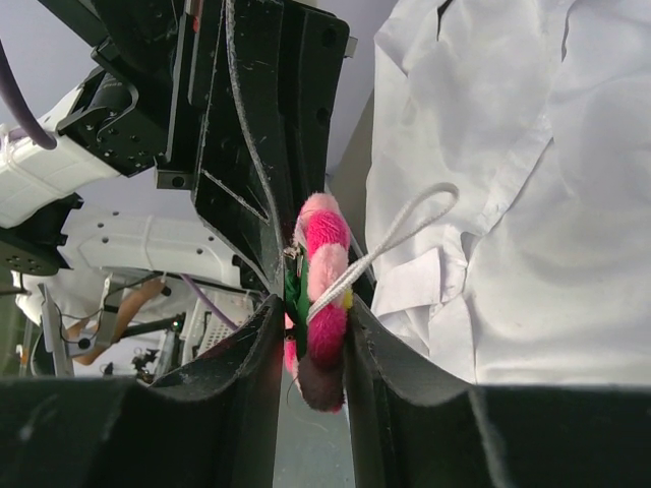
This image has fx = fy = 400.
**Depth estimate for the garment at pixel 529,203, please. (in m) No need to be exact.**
0.29 metres

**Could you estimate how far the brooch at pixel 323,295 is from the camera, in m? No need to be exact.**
0.12 metres

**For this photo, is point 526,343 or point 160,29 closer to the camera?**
Point 160,29

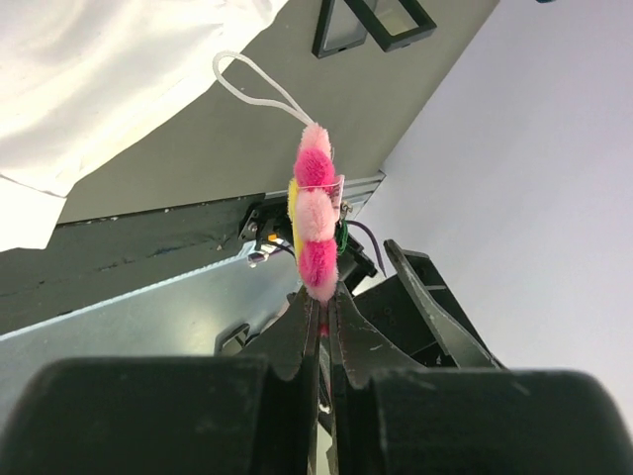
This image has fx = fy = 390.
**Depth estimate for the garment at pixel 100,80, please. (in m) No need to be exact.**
0.23 metres

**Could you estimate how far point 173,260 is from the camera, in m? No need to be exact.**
0.45 metres

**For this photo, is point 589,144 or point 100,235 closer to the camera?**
Point 100,235

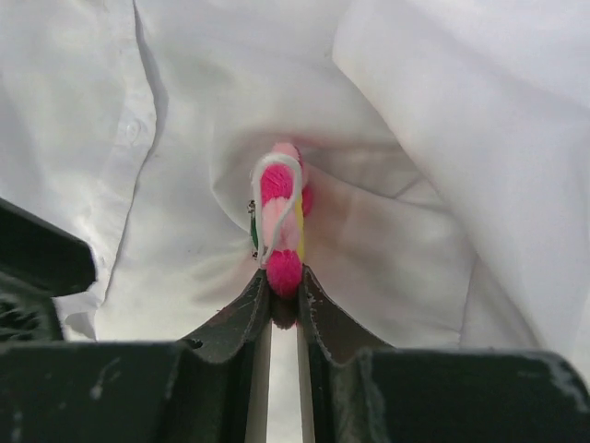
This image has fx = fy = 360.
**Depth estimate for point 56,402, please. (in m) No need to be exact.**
0.03 metres

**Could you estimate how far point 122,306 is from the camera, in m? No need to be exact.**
0.20 metres

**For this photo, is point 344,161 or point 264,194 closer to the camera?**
Point 264,194

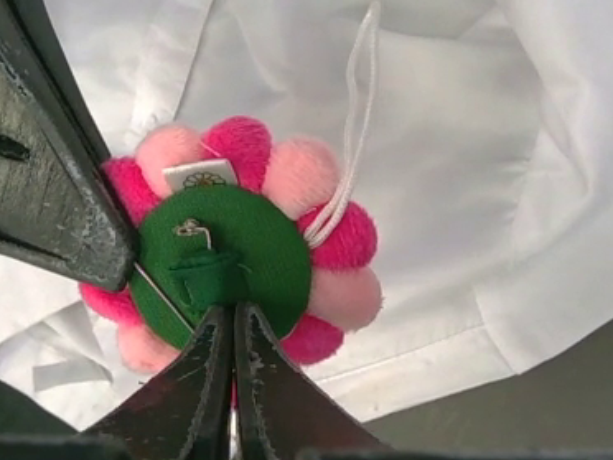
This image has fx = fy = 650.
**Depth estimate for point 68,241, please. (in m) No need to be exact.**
0.14 metres

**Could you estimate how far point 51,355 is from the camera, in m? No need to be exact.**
0.34 metres

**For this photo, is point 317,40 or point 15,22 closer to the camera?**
Point 15,22

